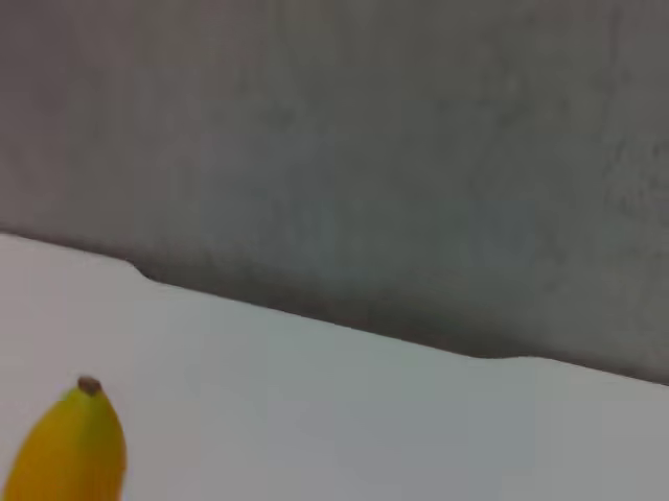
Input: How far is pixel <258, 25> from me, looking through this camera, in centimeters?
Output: 50.7 centimeters
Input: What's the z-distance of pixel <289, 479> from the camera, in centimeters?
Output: 38.5 centimeters
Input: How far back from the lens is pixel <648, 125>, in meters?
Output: 0.450 meters
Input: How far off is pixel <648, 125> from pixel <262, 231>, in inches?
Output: 13.1 inches
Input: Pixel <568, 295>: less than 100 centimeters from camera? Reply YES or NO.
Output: YES
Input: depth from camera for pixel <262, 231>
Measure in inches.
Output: 23.5 inches
